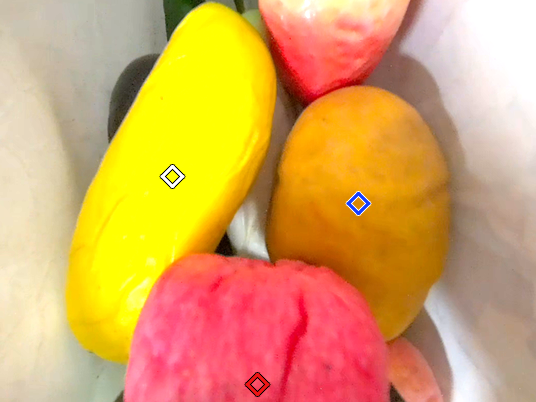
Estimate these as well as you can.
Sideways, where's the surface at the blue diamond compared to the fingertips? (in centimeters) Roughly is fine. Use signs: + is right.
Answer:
3
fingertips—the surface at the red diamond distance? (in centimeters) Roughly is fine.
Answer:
3
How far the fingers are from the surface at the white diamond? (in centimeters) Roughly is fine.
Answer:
6
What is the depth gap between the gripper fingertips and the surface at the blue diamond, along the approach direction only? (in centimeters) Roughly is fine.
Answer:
3
